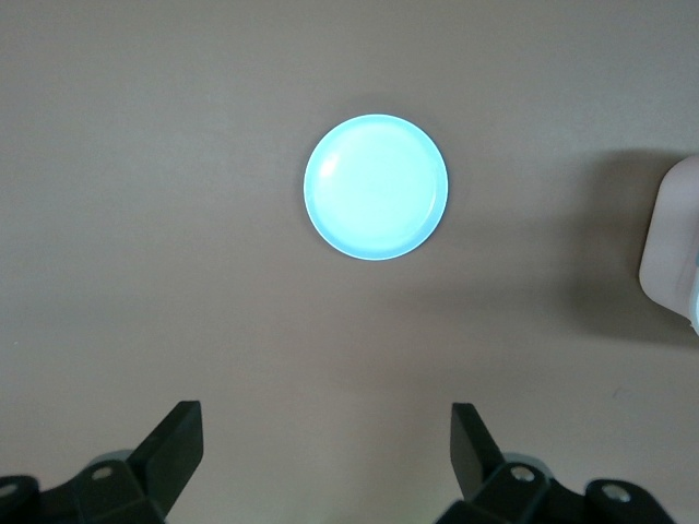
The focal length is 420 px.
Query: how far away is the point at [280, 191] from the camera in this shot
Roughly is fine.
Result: That's 0.57 metres.
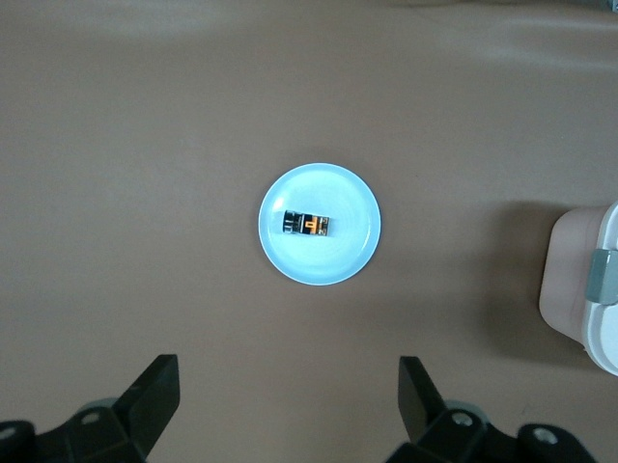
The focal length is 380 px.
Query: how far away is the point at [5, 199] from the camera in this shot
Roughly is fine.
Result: That's 0.58 metres.
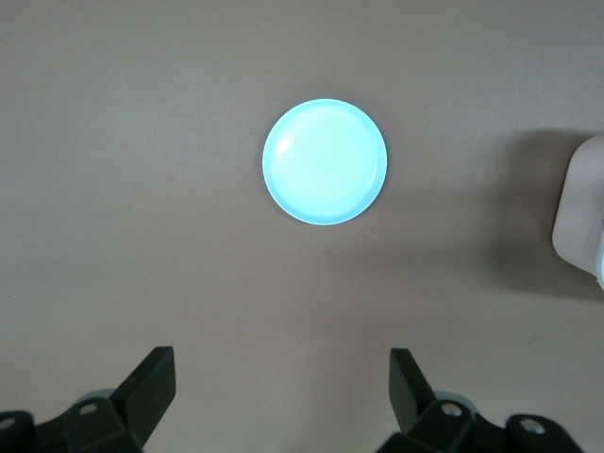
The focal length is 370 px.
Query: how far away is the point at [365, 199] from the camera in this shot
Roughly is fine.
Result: That's 0.56 metres.
